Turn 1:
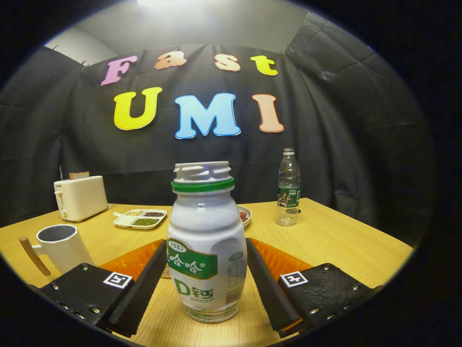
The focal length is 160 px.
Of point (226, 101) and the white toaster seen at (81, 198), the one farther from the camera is point (226, 101).
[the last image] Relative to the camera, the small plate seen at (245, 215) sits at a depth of 43.6 centimeters.
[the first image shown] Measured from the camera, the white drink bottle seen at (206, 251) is 8.4 centimeters away.
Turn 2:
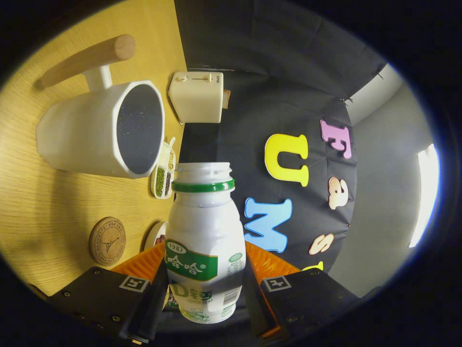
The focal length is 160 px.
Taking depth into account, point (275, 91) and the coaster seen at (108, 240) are 100.4 centimeters apart.
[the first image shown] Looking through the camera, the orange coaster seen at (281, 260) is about 10.1 centimeters away.
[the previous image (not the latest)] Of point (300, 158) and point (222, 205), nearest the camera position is point (222, 205).
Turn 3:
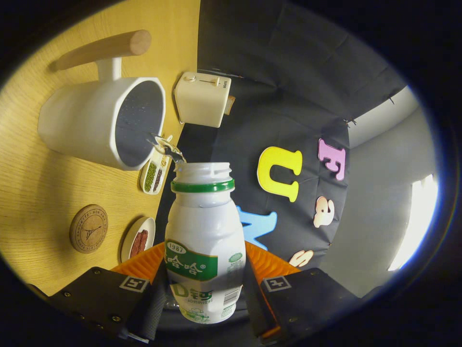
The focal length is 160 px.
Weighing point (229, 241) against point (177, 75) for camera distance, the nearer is point (229, 241).
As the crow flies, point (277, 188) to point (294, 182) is 11.8 centimeters.
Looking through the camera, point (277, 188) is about 77.9 centimeters away.
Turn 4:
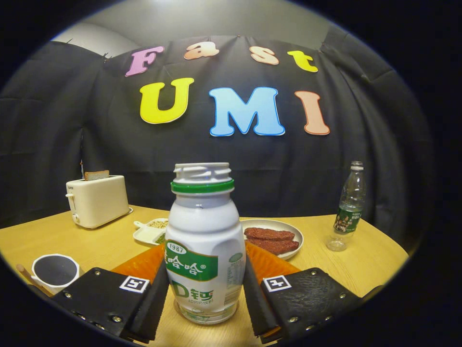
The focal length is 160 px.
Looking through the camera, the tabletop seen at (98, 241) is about 24.9 centimeters away.
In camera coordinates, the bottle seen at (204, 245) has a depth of 7.7 centimeters.
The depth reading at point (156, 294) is 5.4 centimeters.
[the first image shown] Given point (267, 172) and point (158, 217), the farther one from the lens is point (267, 172).
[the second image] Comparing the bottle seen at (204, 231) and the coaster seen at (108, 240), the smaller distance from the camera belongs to the bottle.
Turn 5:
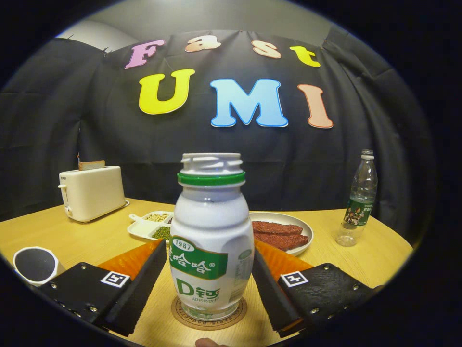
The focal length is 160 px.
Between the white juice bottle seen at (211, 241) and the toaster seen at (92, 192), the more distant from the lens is the toaster.
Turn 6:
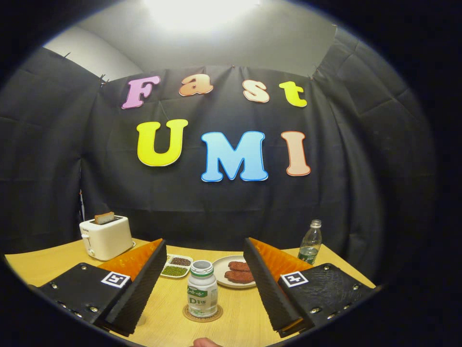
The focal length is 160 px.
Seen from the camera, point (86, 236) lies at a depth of 30.4 centimeters.
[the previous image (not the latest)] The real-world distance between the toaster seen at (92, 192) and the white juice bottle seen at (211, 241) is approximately 42.2 centimeters.
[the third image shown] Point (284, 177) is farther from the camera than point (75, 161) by 67.9 centimeters.
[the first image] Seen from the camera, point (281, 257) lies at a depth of 10.5 centimeters.
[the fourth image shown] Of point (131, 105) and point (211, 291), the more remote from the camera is point (131, 105).
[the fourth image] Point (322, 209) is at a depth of 67.3 centimeters.
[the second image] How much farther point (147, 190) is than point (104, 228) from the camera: 17.9 centimeters.
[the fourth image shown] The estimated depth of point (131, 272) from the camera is 6.7 centimeters.
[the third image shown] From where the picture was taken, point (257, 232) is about 74.5 centimeters away.
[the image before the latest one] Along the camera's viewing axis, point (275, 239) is 27.6 centimeters out.
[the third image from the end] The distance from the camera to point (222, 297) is 8.2 centimeters.
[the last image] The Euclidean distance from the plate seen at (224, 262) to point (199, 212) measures 32.2 centimeters.
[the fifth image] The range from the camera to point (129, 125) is 59.7 centimeters.
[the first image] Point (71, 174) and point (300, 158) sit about 106.2 centimeters from each other.
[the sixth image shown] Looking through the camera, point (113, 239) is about 39.5 centimeters away.
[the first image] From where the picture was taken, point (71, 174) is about 34.3 centimeters away.
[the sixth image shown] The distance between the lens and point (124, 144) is 72.3 centimeters.
